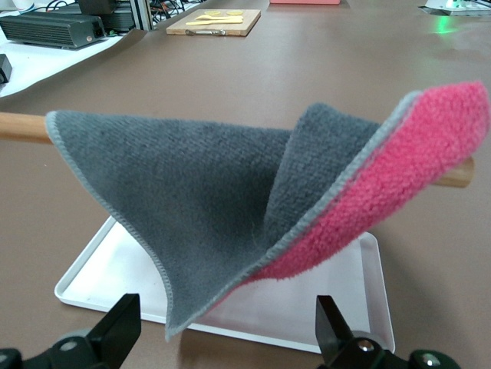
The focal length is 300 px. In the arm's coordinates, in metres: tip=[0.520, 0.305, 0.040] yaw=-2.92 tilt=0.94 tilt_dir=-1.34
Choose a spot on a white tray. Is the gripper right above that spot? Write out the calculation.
White tray: pixel (270, 311)
Where the gripper would land: (229, 300)
Gap right in the image ≈ 0.024 m
Gap up in the image ≈ 0.017 m, after correcting for the viewing angle (in raw pixels, the point is below the landing spot)
Image right, in the arm's axes = (cos(yaw), sin(yaw)) = (cos(-2.92), sin(-2.92)) = (-0.976, -0.220)
Image up, in the arm's axes = (-sin(yaw), cos(yaw)) = (0.220, -0.976)
Move = gap right * image right + gap up * image up = 0.024 * (-0.976, -0.220) + 0.017 * (0.220, -0.976) = (-0.020, -0.022) m
New position = tip + move = (0.520, 0.305) + (-0.020, -0.022) = (0.500, 0.283) m
Length of the move = sqrt((-0.020)^2 + (-0.022)^2) = 0.030 m
Lined up (within 0.02 m)? 0.030 >= 0.02, so no
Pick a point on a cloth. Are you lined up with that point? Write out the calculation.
Cloth: pixel (229, 205)
Where the gripper would land: (229, 300)
Gap right in the image ≈ 0.003 m
Gap up in the image ≈ 0.023 m
Image right, in the arm's axes = (cos(yaw), sin(yaw)) = (cos(-2.92), sin(-2.92)) = (-0.976, -0.220)
Image up, in the arm's axes = (-sin(yaw), cos(yaw)) = (0.220, -0.976)
Move = gap right * image right + gap up * image up = 0.003 * (-0.976, -0.220) + 0.023 * (0.220, -0.976) = (0.002, -0.023) m
New position = tip + move = (0.520, 0.305) + (0.002, -0.023) = (0.522, 0.282) m
Length of the move = sqrt(0.002^2 + (-0.023)^2) = 0.023 m
Lined up (within 0.02 m)? 0.023 >= 0.02, so no
